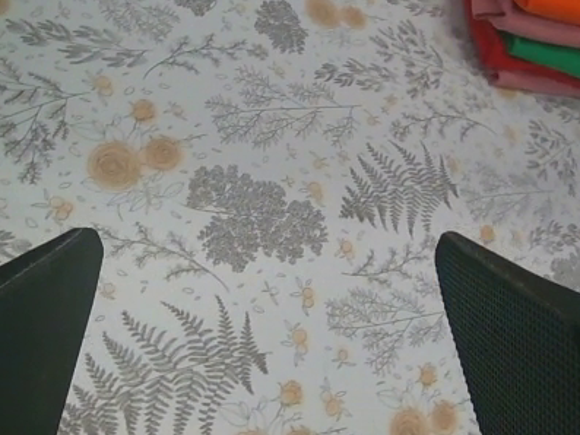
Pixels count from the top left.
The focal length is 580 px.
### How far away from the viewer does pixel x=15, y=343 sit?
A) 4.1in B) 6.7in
A

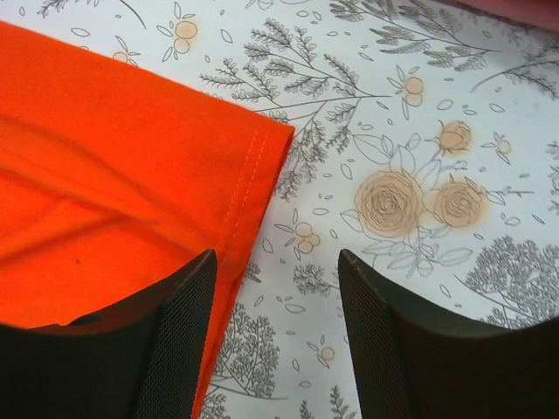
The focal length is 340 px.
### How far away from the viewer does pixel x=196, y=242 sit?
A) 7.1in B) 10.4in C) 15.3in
A

